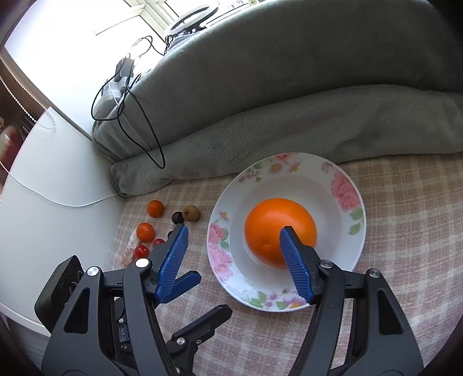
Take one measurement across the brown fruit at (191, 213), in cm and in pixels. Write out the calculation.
True span ≈ 2.9 cm
Endpoints: (182, 213), (200, 213)
Span in the image = 200 − 182 = 18 px
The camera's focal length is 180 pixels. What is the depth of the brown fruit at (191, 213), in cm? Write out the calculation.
Distance = focal length × true span / span in the image = 180 × 2.9 / 18 = 29.0 cm
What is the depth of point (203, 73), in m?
0.20
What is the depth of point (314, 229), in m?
0.14
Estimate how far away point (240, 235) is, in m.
0.21
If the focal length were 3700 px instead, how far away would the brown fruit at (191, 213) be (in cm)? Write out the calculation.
Distance = focal length × true span / span in the image = 3700 × 2.9 / 18 = 596.1 cm
